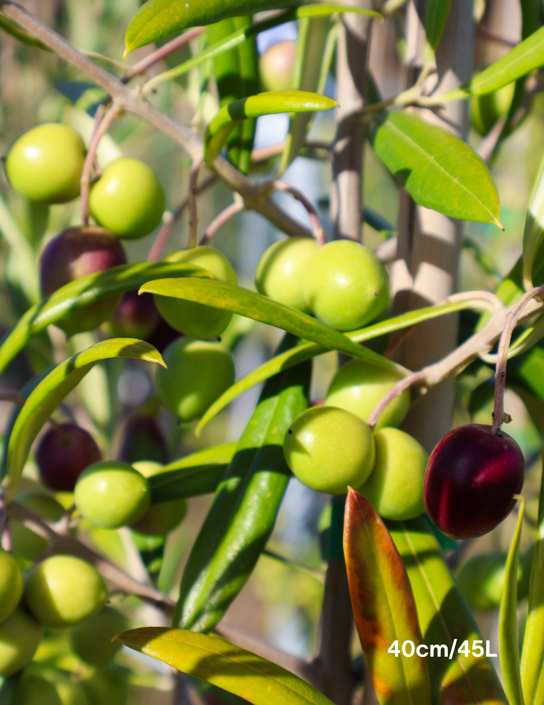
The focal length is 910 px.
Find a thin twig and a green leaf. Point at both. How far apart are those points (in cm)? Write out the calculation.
Thin twig: pixel (91, 156), depth ≈ 21.6 cm
Green leaf: pixel (319, 350), depth ≈ 19.9 cm
Difference in the image plane ≈ 7.0 cm
Depth difference = 21.6 − 19.9 = 1.7 cm
Straight-line distance = √(difference in the image plane² + depth difference²) = √(7.0² + 1.7²) = 7.2 cm
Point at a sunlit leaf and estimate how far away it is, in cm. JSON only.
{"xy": [262, 314], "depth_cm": 17.8}
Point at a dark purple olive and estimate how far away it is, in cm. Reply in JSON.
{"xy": [473, 480], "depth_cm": 17.2}
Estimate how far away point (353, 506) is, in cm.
17.2
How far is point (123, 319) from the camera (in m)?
0.239
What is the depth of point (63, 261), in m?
0.218
